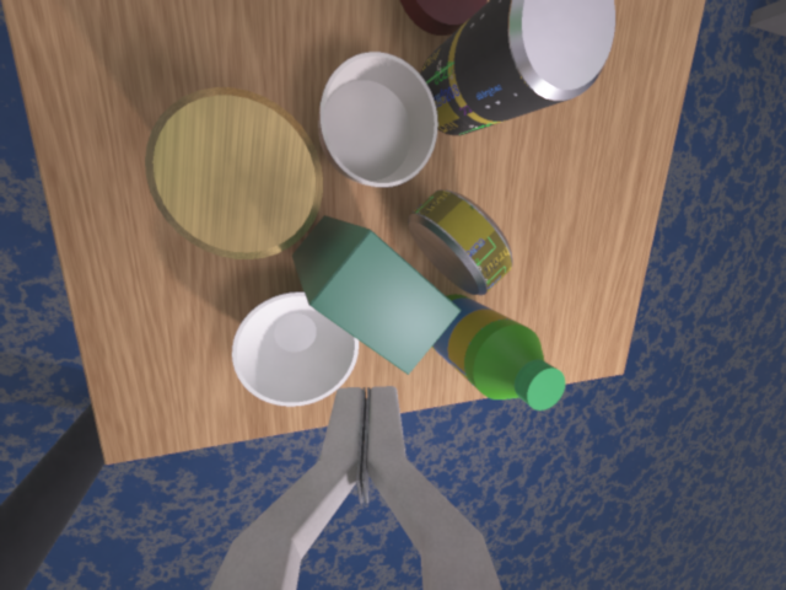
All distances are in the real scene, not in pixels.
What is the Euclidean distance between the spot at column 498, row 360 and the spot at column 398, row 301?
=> 11.5 centimetres.
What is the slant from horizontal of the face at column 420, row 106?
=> 85°.
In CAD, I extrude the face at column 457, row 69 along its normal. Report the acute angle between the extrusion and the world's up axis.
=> 90°.
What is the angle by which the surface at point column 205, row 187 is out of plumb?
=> 90°.
